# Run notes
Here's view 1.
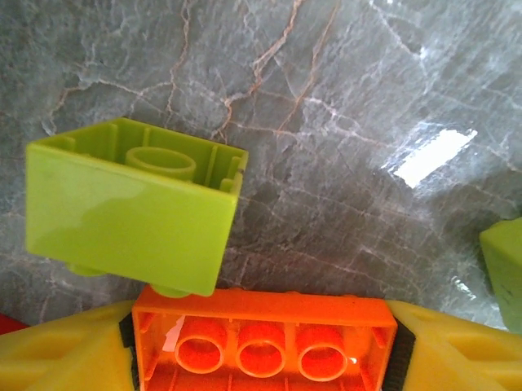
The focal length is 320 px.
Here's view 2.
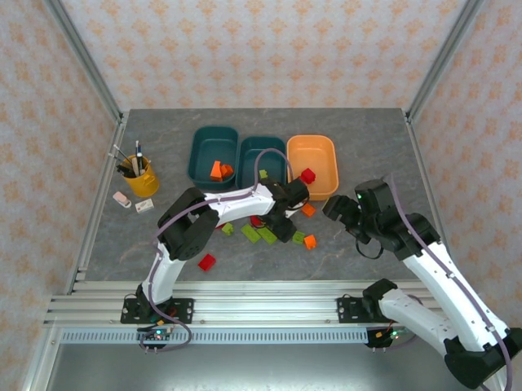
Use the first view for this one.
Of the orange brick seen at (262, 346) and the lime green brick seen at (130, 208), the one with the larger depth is the orange brick.
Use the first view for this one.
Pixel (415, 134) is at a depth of 7 cm.
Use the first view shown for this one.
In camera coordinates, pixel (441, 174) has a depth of 8 cm.
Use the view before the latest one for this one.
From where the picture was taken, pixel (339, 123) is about 7 cm away.
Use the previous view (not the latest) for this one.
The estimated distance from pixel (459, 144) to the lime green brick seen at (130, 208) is 7 cm.
